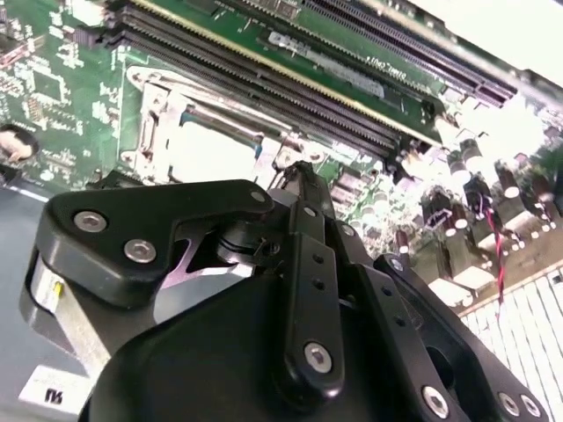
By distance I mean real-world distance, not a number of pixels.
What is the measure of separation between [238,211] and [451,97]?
107 mm

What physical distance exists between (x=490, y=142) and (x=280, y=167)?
10.1cm

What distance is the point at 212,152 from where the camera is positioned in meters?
0.182

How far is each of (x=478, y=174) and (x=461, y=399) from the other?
12.1cm

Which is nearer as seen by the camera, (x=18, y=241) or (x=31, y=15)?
(x=31, y=15)

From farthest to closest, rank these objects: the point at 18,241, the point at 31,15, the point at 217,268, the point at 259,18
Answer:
the point at 18,241, the point at 31,15, the point at 259,18, the point at 217,268

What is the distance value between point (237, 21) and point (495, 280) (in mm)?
178

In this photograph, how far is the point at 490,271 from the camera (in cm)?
18.3

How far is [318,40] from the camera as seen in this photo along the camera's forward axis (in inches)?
5.51

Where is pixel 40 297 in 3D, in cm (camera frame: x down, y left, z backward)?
(2.0, 5.5, -7.8)

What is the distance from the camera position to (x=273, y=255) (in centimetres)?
11.2

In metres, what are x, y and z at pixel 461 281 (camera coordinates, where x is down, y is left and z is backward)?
(0.041, -0.100, -0.191)

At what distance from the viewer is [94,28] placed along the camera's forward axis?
138 mm

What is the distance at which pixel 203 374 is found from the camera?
60mm

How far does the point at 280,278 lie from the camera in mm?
91

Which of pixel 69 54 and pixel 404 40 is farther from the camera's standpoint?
pixel 69 54

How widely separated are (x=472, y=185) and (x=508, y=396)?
11.8 cm

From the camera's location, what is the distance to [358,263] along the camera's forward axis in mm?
110

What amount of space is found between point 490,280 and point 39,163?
0.280m

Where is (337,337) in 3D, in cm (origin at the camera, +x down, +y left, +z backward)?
(2.6, -1.2, -7.1)

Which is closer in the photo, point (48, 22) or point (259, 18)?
point (259, 18)

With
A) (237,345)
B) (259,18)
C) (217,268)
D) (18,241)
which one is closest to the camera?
(237,345)

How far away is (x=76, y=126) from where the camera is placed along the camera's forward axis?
0.639ft
